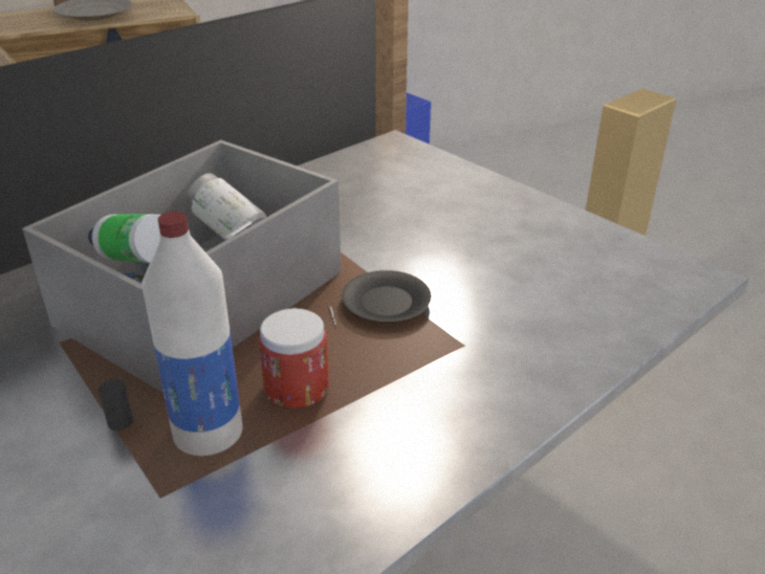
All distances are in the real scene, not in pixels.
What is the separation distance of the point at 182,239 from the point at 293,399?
0.291 meters

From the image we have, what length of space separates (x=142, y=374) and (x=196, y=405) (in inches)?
7.50

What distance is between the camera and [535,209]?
1.490 meters

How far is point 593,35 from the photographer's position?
3.954 meters

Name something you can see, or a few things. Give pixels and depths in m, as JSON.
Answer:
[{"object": "plate", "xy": [386, 296], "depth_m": 1.241}]

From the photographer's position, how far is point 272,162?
1.273m

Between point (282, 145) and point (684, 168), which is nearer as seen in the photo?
point (282, 145)

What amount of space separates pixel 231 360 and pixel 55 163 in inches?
26.14

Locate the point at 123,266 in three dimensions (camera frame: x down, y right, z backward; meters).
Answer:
(-0.033, -0.415, -1.246)

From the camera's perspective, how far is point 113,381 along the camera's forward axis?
38.80 inches

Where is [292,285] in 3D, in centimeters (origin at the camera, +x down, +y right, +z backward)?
(-0.2, -14.0, -120.6)

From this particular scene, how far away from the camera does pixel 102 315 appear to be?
3.470 feet

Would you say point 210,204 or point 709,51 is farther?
point 709,51

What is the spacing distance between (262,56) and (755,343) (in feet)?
6.316

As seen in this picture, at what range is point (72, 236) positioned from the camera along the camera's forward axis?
1146 millimetres

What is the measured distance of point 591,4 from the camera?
385.0 centimetres

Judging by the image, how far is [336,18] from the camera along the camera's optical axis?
65.23 inches

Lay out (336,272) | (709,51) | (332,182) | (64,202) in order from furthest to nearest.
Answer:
(709,51) > (64,202) > (336,272) > (332,182)
